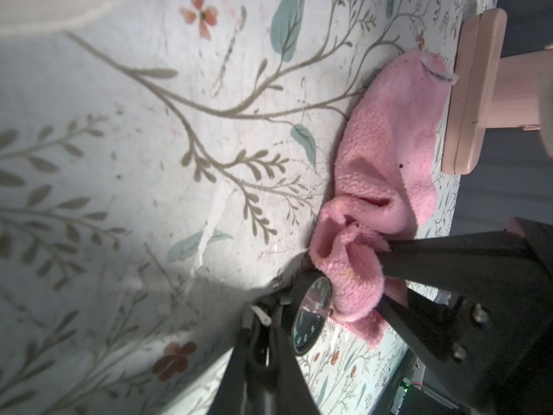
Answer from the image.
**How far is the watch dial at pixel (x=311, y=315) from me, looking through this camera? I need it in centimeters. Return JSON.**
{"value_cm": 11.8}

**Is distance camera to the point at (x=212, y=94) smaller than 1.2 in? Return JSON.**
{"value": false}

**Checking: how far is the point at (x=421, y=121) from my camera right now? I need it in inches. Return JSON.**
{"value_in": 7.4}

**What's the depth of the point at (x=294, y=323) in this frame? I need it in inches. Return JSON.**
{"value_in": 4.2}

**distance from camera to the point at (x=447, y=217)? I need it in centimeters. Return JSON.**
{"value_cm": 43.7}

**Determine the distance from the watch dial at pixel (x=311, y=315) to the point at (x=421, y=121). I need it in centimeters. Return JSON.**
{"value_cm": 16.2}

